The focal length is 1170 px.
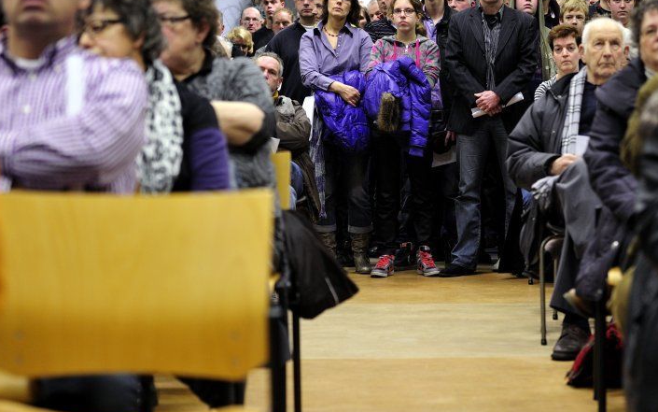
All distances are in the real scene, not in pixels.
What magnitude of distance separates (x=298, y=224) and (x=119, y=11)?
3.36ft

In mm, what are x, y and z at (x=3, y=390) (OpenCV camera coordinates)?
(-645, 364, 2349)

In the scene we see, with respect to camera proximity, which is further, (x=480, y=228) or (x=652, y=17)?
(x=480, y=228)

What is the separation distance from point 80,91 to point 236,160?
1.01m

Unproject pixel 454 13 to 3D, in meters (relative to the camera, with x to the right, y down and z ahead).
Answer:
(0.79, -1.22, 7.33)

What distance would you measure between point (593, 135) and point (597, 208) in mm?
485

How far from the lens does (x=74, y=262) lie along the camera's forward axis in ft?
6.84

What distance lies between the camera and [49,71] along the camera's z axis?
8.02ft

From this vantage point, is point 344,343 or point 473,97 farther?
point 473,97

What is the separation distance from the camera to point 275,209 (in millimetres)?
3503

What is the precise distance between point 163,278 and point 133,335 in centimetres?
11

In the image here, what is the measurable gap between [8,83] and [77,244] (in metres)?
0.51

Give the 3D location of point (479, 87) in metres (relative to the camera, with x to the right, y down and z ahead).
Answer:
(0.89, -0.70, 6.85)

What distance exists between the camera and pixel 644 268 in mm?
2571

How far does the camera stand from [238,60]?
3593 millimetres

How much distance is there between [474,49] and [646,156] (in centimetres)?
451

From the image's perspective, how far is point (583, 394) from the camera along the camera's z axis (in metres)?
4.14

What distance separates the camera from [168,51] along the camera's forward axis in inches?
132

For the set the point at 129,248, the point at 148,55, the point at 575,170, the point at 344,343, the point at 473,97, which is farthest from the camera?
the point at 473,97

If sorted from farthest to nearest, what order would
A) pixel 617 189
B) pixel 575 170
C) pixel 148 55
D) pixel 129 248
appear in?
1. pixel 575 170
2. pixel 617 189
3. pixel 148 55
4. pixel 129 248

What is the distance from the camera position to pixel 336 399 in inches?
162

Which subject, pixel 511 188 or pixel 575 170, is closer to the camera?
pixel 575 170

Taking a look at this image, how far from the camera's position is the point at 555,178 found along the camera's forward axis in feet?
14.8
